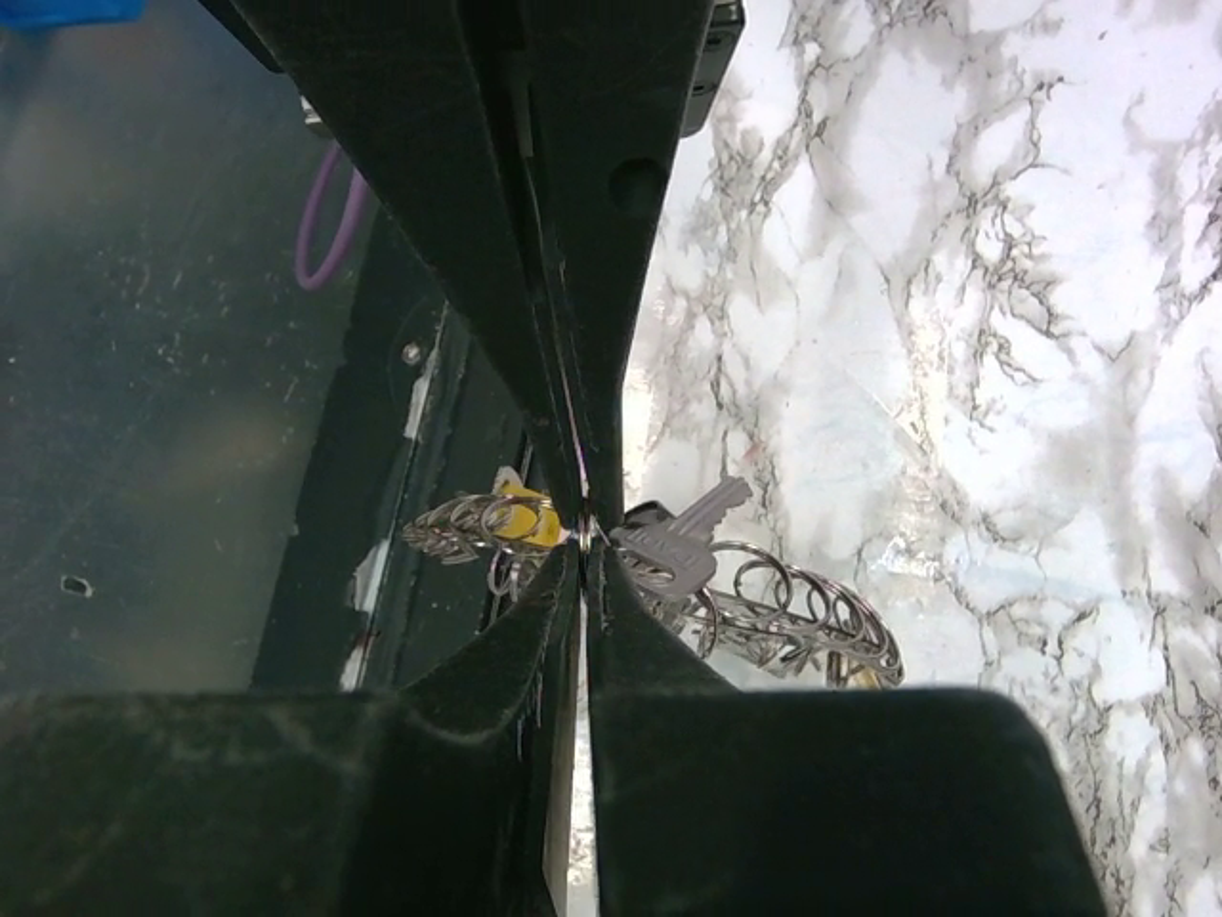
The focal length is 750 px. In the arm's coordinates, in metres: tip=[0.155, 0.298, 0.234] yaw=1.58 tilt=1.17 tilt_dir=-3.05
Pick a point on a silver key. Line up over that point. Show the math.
Silver key: pixel (673, 545)
Where the gripper would land: (695, 633)
Gap right in the image ≈ 0.016 m, ignoring height (the point only appears left of the landing spot because of the viewpoint)
Gap up in the image ≈ 0.005 m
Image right, in the arm's axes = (cos(yaw), sin(yaw)) = (cos(1.58), sin(1.58)) = (-0.009, 1.000)
Image up, in the arm's axes = (-sin(yaw), cos(yaw)) = (-1.000, -0.009)
Move = gap right × image right + gap up × image up = 0.016 × (-0.009, 1.000) + 0.005 × (-1.000, -0.009) = (-0.005, 0.016) m
Goal = tip + move = (0.155, 0.298) + (-0.005, 0.016) = (0.150, 0.314) m
Distance to move = √((-0.005)² + 0.016²) = 0.017 m
Already lined up (within 0.02 m)? 0.017 < 0.02, so yes
